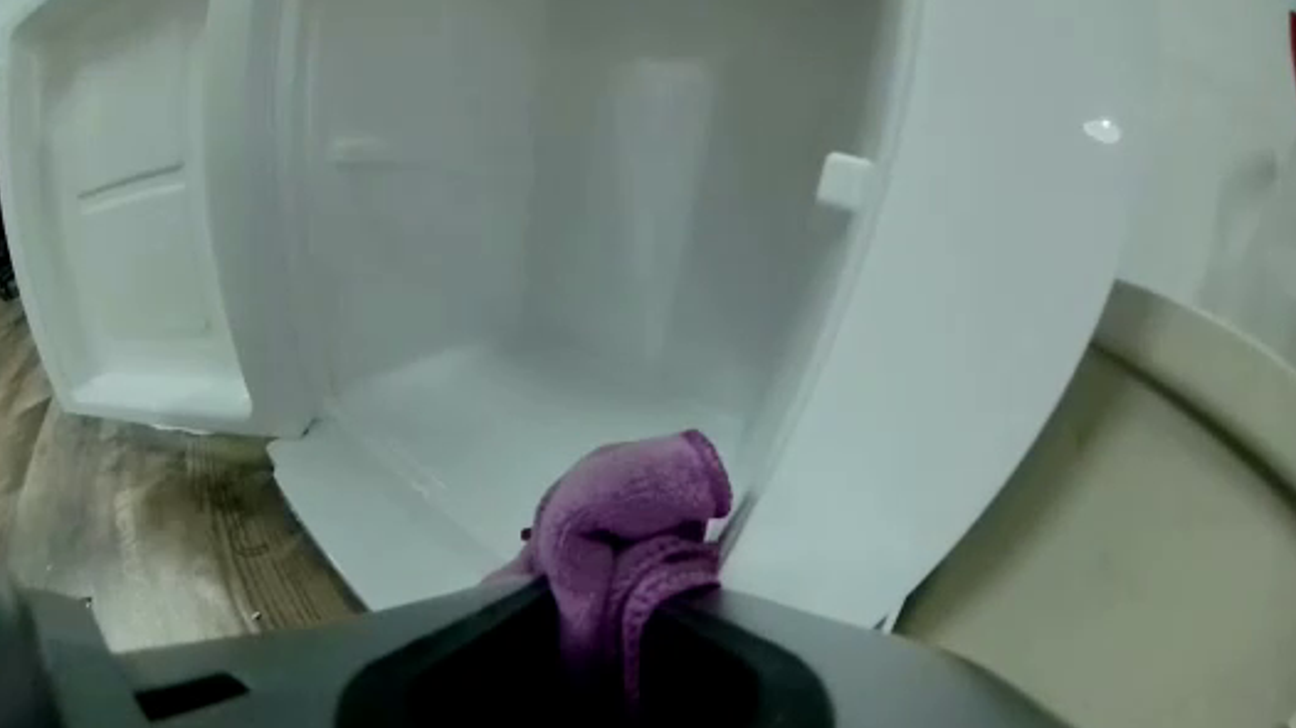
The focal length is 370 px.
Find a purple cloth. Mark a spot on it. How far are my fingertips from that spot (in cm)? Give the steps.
Where the fingertips would meet: pixel (579, 555), depth: about 10.7 cm
Purple cloth: pixel (618, 546), depth: about 9.4 cm
Forward = object depth - fingertip depth = 9.4 - 10.7 = -1.3 cm
Right of the fingertips: about 1.1 cm
Down from the fingertips: about -0.9 cm
Total distance = sqrt(forward^2 + right^2 + down^2) = sqrt((-1.3)^2 + 1.1^2 + (-0.9)^2) = 1.9 cm
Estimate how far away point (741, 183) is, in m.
0.188
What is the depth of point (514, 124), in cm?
21.6
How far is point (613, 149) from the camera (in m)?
0.213
